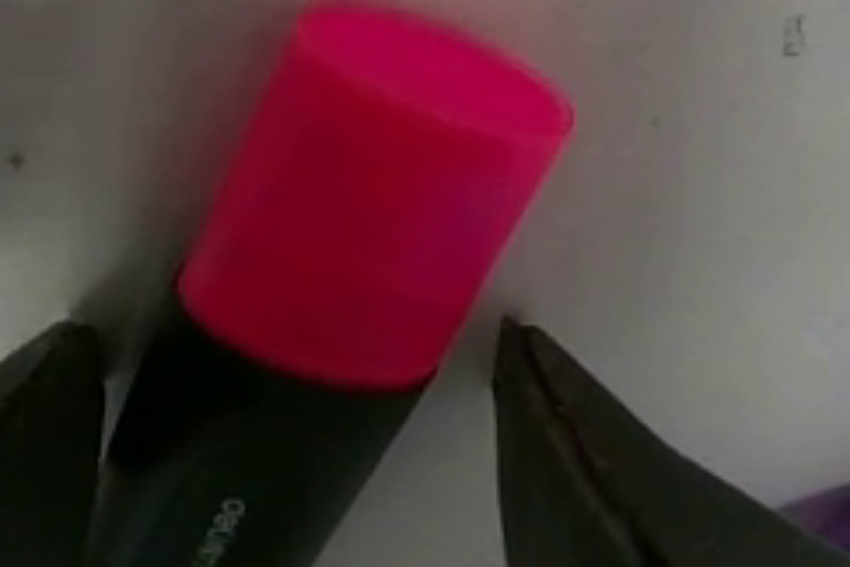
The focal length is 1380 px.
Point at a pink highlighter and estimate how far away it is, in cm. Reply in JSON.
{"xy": [397, 155], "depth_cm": 11.7}
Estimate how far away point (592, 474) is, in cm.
10.0
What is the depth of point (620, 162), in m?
0.136
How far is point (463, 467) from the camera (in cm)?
16.1
